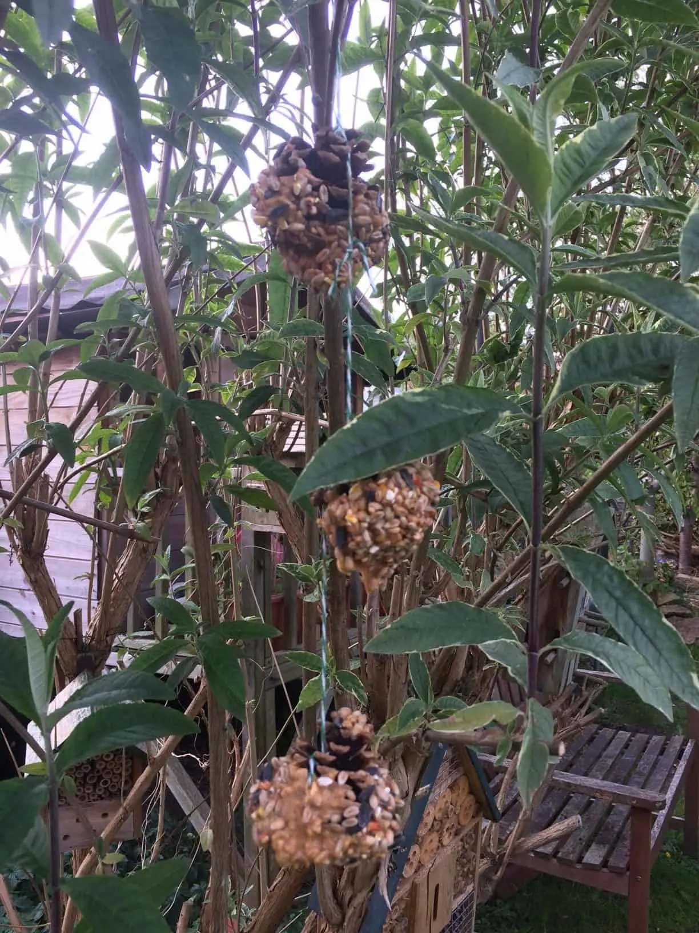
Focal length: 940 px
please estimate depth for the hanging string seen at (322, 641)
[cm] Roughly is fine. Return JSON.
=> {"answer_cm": 54}
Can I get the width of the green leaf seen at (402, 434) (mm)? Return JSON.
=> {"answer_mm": 34}
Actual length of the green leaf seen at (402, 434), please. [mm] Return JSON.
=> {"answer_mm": 115}
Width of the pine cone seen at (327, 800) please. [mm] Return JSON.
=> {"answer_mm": 75}
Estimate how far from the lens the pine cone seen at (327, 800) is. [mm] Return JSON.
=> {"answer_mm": 505}
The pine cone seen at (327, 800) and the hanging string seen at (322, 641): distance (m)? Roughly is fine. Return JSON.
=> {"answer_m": 0.09}
